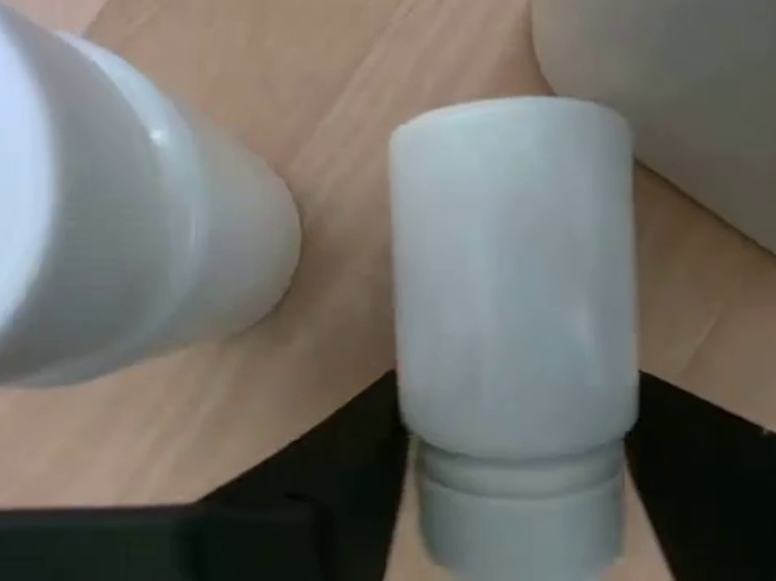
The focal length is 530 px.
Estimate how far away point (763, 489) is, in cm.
6.1
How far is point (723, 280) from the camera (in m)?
0.113
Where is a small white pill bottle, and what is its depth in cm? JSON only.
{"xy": [513, 323], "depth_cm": 7.6}
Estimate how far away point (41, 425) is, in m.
0.103
